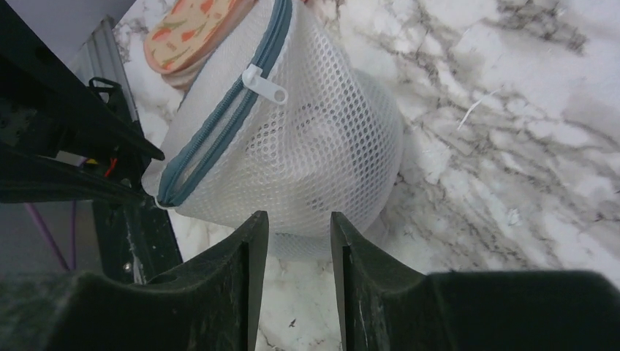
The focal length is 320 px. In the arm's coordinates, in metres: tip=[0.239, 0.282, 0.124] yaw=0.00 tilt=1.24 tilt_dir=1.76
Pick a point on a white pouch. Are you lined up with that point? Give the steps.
White pouch: at (283, 144)
Where the gripper would land, going straight down: (323, 224)
Offset right in the image ≈ -0.001 m
Offset up in the image ≈ 0.033 m
Image right, in the arm's axes = (cos(yaw), sin(yaw)) = (cos(0.00), sin(0.00)) = (1.000, 0.000)
Image up, in the arm's axes = (-sin(yaw), cos(yaw)) = (0.000, 1.000)
Move = offset right · image right + offset up · image up = -0.001 · (1.000, 0.000) + 0.033 · (0.000, 1.000) = (-0.001, 0.033) m
Target = tip + move = (0.239, 0.282) + (-0.001, 0.033) = (0.238, 0.315) m
Length of the move = √((-0.001)² + 0.033²) = 0.033 m
Lined up (within 0.02 m)? 0.033 ≥ 0.02, so no
